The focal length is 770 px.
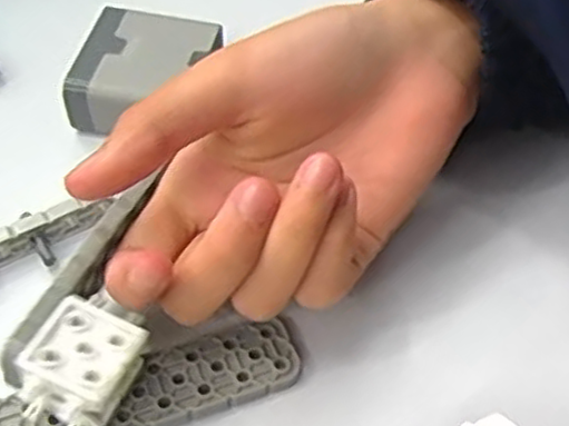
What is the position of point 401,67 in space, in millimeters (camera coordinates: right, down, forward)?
(37, -46, 245)

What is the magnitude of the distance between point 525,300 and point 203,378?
0.372 feet

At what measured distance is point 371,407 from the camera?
23.9 centimetres

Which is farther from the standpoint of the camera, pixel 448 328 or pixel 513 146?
pixel 513 146

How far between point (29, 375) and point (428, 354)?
12.4 centimetres

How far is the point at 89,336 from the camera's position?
219 mm

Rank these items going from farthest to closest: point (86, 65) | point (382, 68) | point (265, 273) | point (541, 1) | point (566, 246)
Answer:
point (86, 65)
point (566, 246)
point (382, 68)
point (265, 273)
point (541, 1)

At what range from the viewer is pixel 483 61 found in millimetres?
256

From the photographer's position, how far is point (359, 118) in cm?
24.7

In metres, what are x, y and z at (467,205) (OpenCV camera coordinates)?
(0.069, -0.003, 0.289)

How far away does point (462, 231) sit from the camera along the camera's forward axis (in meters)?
0.28

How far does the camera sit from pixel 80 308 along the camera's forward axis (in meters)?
0.22

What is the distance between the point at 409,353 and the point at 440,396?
0.062ft

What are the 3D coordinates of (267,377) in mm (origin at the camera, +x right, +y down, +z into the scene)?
(-5, 52, 240)

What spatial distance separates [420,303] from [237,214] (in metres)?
0.08

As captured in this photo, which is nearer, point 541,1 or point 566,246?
point 541,1

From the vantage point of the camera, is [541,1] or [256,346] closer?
[541,1]

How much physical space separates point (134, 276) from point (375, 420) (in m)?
0.09

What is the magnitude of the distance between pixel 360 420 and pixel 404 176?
0.08m

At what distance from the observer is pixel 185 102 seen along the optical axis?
228mm

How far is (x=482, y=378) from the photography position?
24.3cm

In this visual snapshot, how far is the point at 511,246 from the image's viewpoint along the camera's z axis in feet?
0.92

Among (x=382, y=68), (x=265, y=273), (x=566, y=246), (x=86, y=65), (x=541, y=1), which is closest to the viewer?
(x=541, y=1)
